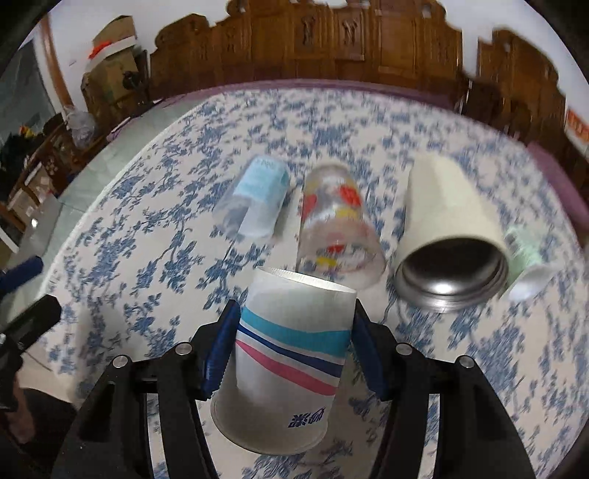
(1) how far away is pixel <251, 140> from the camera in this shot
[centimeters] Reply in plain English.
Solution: Pixel <251, 140> appears at a camera distance of 35 centimeters.
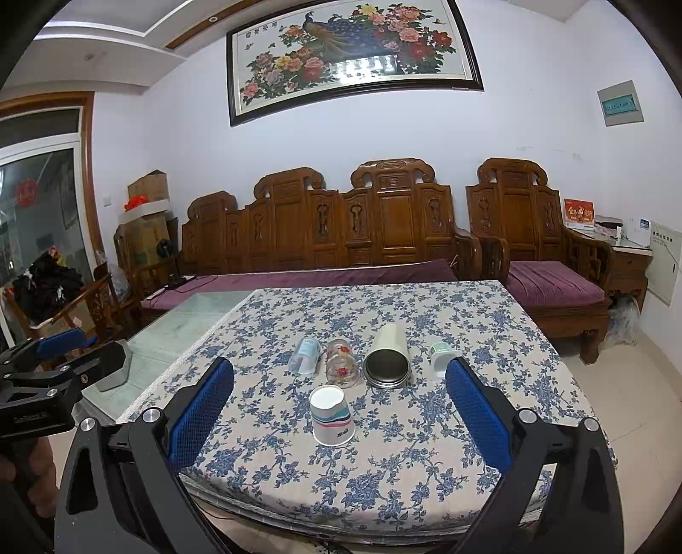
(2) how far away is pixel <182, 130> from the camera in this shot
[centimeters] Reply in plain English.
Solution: Pixel <182, 130> appears at a camera distance of 170 centimeters.
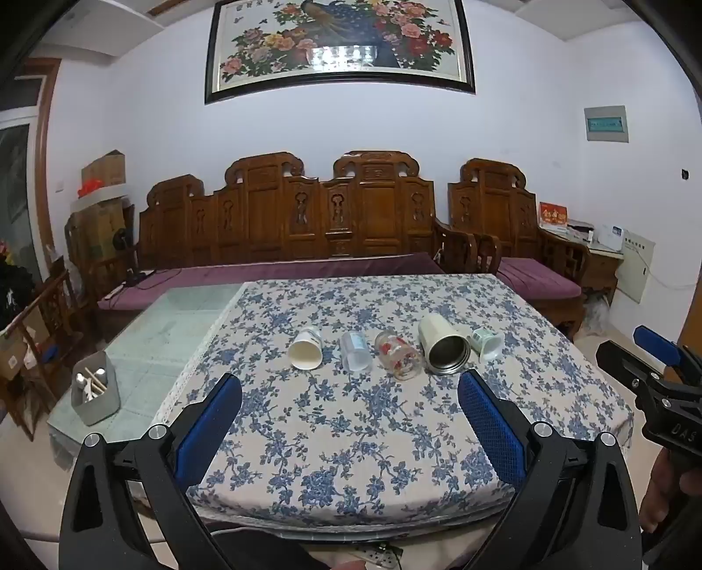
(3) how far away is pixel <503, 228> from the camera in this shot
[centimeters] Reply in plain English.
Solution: Pixel <503, 228> appears at a camera distance of 156 centimeters.
